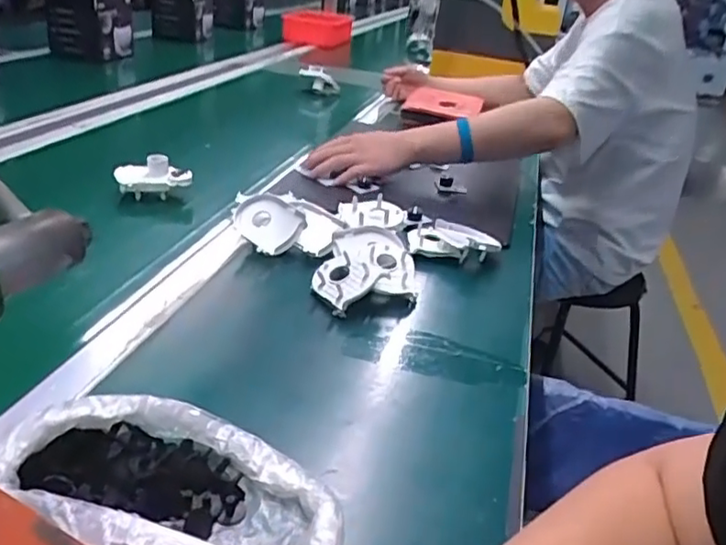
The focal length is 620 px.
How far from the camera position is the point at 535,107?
0.893m

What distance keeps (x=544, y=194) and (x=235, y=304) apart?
0.761m

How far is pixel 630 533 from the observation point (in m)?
0.327

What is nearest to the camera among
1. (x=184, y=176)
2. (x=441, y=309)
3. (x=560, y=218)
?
(x=441, y=309)

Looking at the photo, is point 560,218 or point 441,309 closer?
point 441,309

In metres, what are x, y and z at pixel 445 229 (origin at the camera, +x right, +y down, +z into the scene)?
(0.104, -0.053, 0.774)

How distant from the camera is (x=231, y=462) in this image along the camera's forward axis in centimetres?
43.7

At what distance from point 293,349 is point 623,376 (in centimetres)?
113.4

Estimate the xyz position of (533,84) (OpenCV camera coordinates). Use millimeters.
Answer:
(395, -433, 1425)

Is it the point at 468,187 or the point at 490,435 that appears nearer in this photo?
the point at 490,435

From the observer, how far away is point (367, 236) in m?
0.715

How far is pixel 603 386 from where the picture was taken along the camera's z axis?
1.551 meters

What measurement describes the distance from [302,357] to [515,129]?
54.9 centimetres

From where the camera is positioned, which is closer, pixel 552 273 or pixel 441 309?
pixel 441 309

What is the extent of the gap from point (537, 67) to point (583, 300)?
1.675ft

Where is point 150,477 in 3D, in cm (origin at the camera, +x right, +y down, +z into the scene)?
(-14.4, 13.9, 41.8)

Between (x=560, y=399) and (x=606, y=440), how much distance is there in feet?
0.297

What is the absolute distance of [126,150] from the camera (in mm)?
1383

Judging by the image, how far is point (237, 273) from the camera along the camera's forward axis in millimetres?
695

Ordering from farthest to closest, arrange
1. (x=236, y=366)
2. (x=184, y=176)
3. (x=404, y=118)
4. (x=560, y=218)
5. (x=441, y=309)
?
(x=404, y=118)
(x=560, y=218)
(x=184, y=176)
(x=441, y=309)
(x=236, y=366)

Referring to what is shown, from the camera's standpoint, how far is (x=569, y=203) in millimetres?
1150

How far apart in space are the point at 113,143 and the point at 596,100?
0.990 metres

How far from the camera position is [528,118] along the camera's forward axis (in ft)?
2.985
